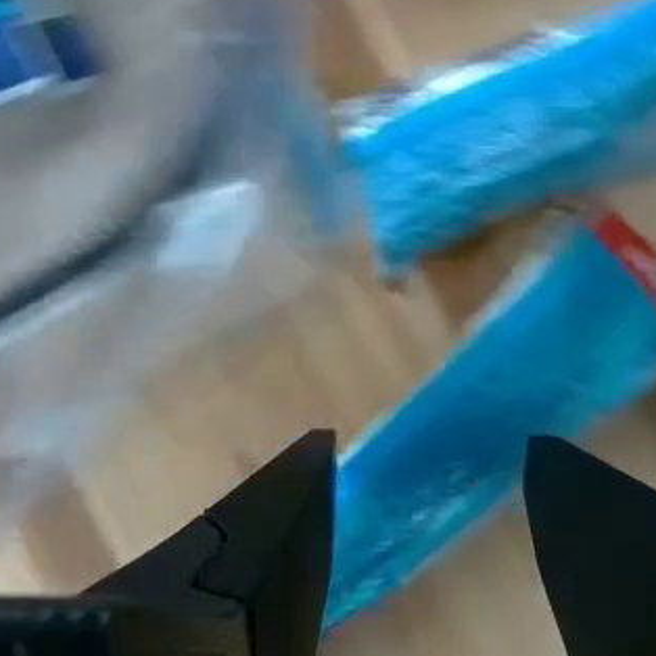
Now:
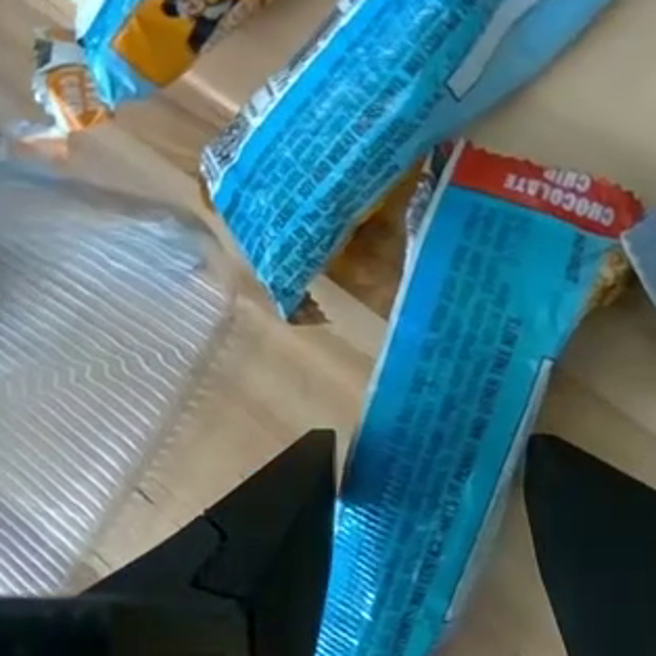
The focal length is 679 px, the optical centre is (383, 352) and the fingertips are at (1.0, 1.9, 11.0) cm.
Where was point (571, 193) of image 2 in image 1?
out of view
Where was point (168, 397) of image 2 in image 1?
[205, 332]
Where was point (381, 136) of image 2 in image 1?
[543, 160]
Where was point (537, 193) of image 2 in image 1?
[646, 269]
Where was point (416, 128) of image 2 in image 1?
[576, 165]
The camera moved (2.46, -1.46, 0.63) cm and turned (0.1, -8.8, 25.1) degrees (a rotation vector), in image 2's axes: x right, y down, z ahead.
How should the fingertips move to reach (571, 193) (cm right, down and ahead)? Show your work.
Same point in image 1: out of view, so can't triangulate
Depth ~ 10.2 cm
Right of the camera = (x - centre x) * depth / focal length = (571 - 383) * 10.2 / 679 = 2.8 cm
Down from the camera = (y - centre y) * depth / focal length = (193 - 352) * 10.2 / 679 = -2.4 cm
From the fingertips = (right, down, depth) - fingertips = (2.8, -2.4, 10.2) - (1.0, 1.9, 11.0) = (1.8, -4.3, -0.8) cm
Is that point where the fingertips would close? no
